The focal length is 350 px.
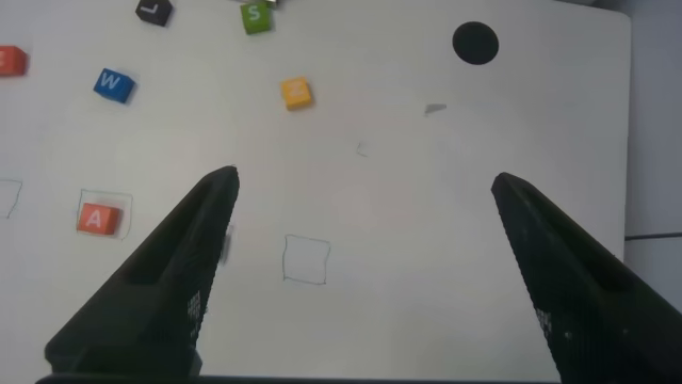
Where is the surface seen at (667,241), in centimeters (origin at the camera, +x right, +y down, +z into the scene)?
(35.6, 4.9, 37.0)

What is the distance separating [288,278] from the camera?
0.377 m

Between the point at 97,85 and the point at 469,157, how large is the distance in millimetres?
432

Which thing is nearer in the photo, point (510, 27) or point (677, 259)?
point (677, 259)

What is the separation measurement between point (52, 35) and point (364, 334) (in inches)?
19.78

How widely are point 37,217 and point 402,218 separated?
0.402 m

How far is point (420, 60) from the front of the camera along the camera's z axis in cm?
42.3

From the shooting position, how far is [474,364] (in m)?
0.371

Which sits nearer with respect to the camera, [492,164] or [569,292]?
[569,292]

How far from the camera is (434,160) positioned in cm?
40.5

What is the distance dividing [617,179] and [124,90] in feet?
1.926

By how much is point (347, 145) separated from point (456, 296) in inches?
8.20

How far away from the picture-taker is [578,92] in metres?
0.426

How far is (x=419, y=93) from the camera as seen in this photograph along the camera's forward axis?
417 mm

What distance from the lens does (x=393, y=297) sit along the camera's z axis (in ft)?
1.243

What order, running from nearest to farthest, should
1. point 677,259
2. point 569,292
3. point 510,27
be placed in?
point 569,292, point 677,259, point 510,27

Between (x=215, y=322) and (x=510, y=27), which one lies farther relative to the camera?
(x=510, y=27)

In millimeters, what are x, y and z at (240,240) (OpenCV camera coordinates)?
(-108, 49, 381)

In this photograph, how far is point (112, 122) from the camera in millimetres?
395

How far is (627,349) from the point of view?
0.212ft

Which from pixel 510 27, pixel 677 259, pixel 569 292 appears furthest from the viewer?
pixel 510 27

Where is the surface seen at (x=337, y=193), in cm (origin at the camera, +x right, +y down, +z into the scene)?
(-0.1, -0.3, 39.4)

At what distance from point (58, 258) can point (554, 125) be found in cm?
58.8
